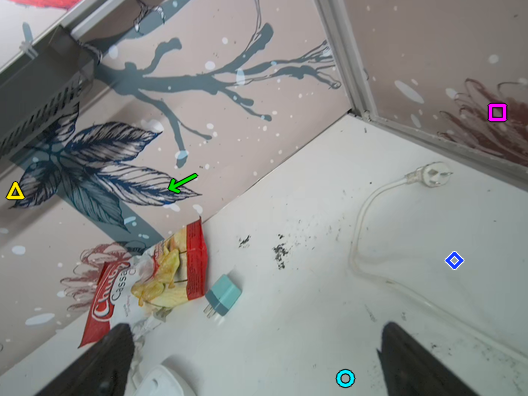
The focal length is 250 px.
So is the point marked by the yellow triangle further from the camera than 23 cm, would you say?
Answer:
yes
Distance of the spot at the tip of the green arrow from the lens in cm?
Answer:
58.2
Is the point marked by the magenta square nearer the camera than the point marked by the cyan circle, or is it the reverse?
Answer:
point marked by the cyan circle
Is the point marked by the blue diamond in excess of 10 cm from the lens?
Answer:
yes
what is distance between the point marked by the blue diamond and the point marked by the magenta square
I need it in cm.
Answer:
19.8
